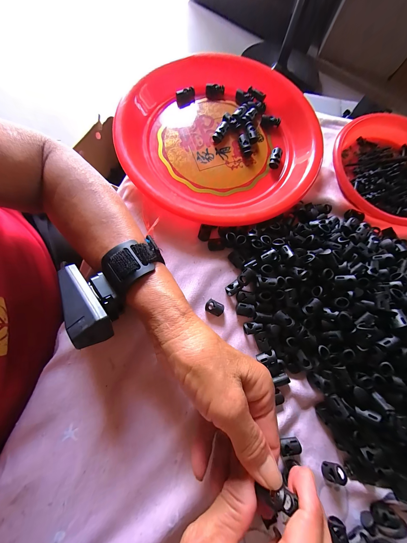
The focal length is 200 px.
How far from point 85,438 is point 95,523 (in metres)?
0.065

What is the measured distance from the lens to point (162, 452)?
18.9 centimetres

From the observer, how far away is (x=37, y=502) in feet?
0.562

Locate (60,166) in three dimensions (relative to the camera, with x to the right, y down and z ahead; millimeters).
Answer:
(-133, -98, 188)

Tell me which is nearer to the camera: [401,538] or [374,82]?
[401,538]

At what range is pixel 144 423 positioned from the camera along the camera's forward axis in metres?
0.194

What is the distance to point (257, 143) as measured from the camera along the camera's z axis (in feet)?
0.914

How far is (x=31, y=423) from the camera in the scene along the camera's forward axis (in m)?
0.185

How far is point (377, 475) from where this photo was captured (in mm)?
190

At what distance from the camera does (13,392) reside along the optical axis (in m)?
0.208

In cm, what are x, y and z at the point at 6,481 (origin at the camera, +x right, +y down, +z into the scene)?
(-16.6, 17.7, 17.1)

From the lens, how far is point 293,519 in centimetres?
11.9

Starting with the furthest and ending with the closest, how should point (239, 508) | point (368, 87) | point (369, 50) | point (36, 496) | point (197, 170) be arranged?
point (368, 87) → point (369, 50) → point (197, 170) → point (36, 496) → point (239, 508)

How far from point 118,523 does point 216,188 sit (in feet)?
1.144

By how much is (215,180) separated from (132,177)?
0.104 metres

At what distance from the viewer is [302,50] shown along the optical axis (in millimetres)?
942

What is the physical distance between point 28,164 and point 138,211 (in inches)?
4.11

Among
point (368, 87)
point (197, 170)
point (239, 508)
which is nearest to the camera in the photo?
point (239, 508)

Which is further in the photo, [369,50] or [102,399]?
[369,50]

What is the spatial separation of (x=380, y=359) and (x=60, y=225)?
33.6 centimetres

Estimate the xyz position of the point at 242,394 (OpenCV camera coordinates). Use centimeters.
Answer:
(2.6, 8.1, 13.4)

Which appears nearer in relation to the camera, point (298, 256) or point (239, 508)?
point (239, 508)

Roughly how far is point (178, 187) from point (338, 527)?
0.374m
